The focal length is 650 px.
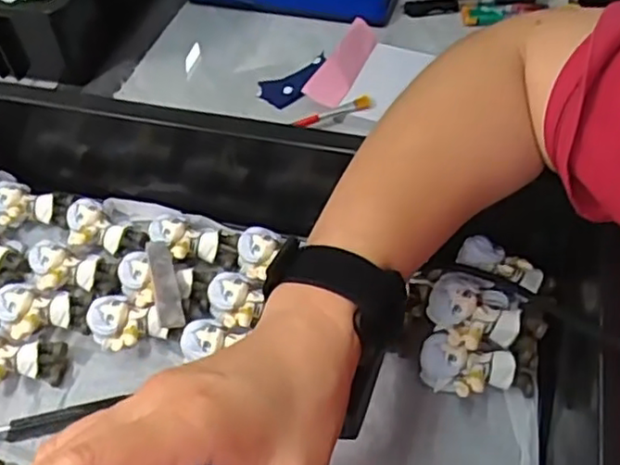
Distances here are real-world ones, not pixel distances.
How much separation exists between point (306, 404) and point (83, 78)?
415 mm

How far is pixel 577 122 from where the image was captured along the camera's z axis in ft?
0.944

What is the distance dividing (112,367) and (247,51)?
334 mm

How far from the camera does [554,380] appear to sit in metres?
0.370

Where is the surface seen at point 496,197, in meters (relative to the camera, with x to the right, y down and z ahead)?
(0.094, -0.018, 0.330)

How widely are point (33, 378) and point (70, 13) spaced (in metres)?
0.298

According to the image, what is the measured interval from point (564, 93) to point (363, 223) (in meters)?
0.108

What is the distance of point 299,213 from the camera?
0.451m

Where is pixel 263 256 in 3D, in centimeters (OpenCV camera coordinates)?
(-3.0, 1.5, 41.1)

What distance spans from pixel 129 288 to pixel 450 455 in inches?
8.48

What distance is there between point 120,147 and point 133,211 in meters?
0.058

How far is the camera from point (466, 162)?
1.014 feet

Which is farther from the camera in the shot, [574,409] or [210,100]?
[210,100]

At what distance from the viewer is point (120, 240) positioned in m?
0.430

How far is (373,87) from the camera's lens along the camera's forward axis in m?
0.494

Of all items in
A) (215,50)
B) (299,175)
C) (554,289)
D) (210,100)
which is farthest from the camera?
(215,50)

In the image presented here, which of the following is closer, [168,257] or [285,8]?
[168,257]

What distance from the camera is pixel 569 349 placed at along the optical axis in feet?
1.197

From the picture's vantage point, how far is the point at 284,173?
0.446 meters

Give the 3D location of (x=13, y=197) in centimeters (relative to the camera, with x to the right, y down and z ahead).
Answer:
(-20.8, -2.4, 44.8)

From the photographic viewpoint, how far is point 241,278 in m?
0.398

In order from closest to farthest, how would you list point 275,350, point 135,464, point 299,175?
point 135,464 → point 275,350 → point 299,175

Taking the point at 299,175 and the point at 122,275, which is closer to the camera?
the point at 122,275
